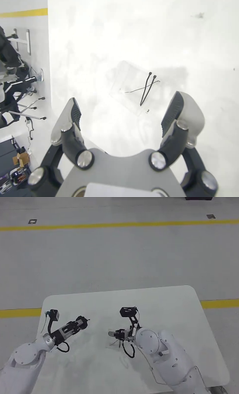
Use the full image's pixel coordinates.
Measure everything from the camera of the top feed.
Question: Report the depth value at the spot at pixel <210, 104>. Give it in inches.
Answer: 7

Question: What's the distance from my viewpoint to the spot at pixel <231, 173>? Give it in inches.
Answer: 7

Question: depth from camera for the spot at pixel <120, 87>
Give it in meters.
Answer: 0.27

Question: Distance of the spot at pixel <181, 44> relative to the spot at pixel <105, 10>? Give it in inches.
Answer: 9

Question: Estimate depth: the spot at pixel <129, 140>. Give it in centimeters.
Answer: 29

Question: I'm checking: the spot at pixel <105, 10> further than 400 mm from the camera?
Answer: no

